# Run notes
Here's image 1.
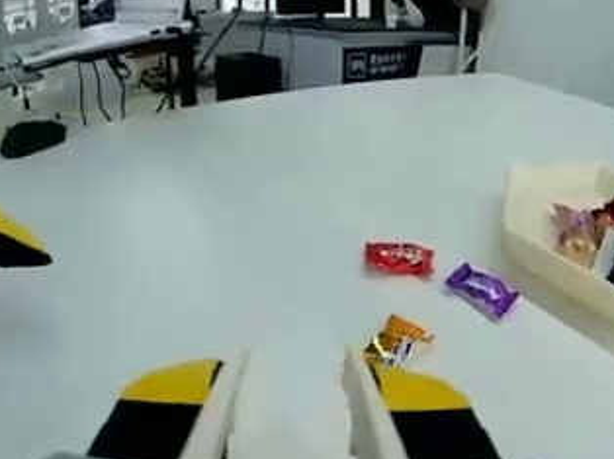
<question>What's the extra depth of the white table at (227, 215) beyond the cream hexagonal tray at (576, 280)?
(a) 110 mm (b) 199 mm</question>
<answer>a</answer>
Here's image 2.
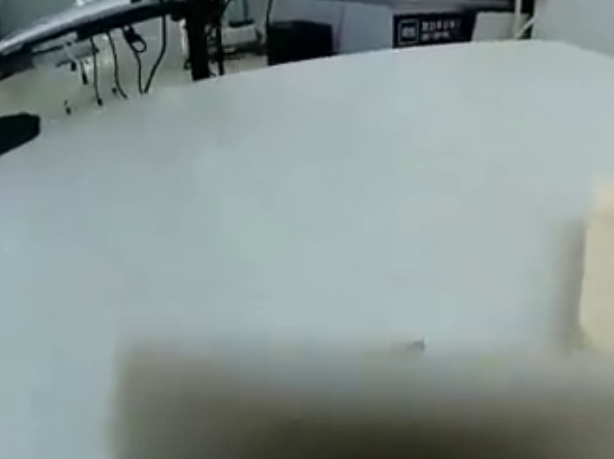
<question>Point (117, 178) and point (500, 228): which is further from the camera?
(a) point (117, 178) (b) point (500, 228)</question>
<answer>a</answer>
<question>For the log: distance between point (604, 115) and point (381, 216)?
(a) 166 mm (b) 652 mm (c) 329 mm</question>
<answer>c</answer>
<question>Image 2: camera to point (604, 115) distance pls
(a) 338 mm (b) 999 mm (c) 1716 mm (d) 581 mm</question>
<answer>a</answer>
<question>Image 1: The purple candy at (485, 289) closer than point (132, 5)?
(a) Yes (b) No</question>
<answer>a</answer>
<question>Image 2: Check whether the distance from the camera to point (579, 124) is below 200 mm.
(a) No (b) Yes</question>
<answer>a</answer>
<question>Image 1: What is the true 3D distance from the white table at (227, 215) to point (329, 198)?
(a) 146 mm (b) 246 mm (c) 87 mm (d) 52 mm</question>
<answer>c</answer>
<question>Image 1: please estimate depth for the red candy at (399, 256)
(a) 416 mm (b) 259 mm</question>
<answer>b</answer>
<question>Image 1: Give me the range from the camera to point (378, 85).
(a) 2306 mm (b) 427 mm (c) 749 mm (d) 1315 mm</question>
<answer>c</answer>
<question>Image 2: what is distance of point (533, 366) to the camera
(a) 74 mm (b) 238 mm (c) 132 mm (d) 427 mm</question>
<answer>c</answer>
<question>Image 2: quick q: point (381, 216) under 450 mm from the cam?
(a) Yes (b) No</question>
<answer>a</answer>
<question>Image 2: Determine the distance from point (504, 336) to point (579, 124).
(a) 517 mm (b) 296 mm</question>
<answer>b</answer>
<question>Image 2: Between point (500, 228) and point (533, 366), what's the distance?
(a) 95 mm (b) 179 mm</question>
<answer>a</answer>
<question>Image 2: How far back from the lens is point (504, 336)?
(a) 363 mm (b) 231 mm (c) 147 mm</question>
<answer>c</answer>
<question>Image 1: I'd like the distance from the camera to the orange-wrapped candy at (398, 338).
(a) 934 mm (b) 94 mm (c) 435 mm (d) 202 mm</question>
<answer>d</answer>
